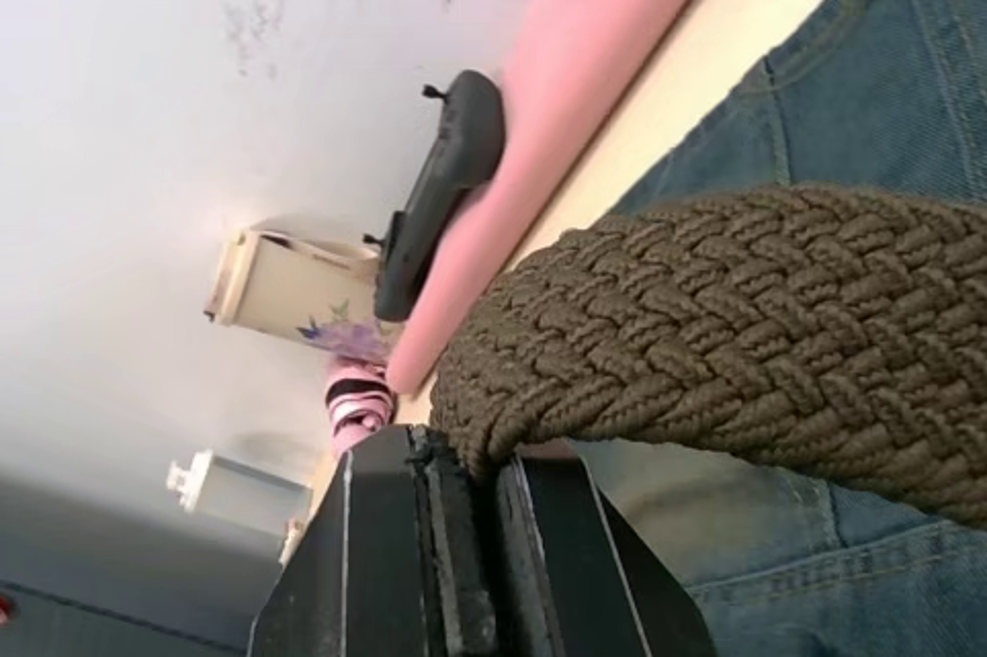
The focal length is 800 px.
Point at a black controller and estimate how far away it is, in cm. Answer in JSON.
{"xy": [447, 174], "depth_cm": 56.3}
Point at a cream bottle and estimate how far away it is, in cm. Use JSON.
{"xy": [281, 279], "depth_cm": 75.8}
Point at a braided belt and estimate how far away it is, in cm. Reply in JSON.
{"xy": [781, 340], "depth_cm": 6.8}
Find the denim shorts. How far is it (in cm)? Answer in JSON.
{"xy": [926, 72], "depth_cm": 23.5}
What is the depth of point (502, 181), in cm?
54.8
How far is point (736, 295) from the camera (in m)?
0.070
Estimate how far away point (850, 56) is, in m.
0.274
